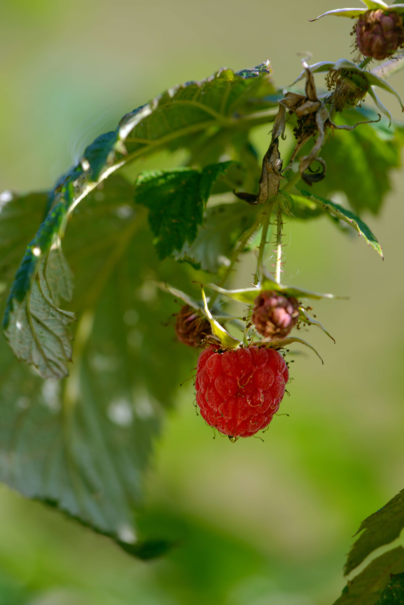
The overall length of the withered flower remains located at (302,134) works out to 0.025 meters.
Of the green stem located at (235,256) and the green sepal located at (264,287), the one with the larger depth is the green stem.
The length of the green sepal located at (264,287) is about 0.024 meters.
